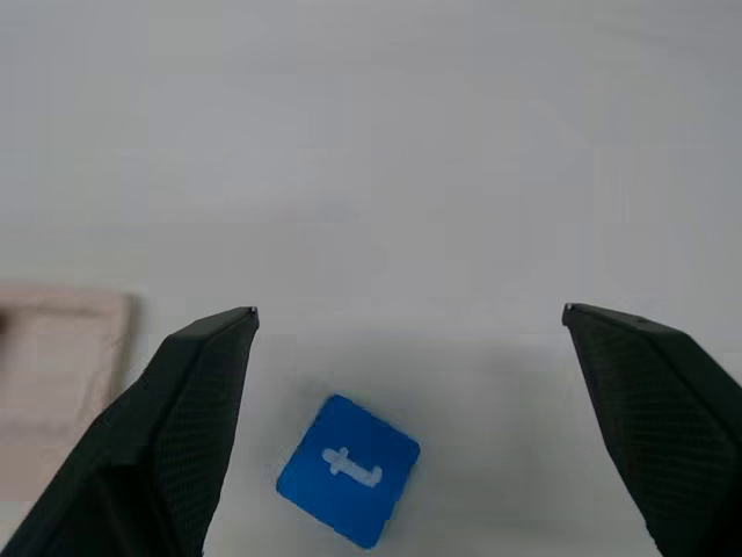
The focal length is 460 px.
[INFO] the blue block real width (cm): 3.0
